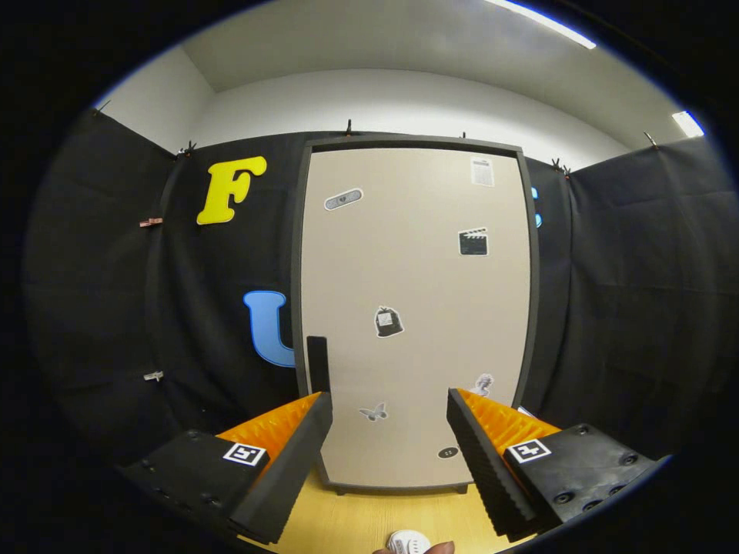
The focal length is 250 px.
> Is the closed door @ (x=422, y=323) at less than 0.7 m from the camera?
Yes
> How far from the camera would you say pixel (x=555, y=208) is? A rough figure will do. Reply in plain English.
Estimated at 0.89 m.
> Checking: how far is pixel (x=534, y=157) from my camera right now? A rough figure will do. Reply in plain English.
Somewhere near 0.92 m.
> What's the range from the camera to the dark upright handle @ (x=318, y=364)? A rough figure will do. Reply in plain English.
The dark upright handle @ (x=318, y=364) sits about 0.37 m away.
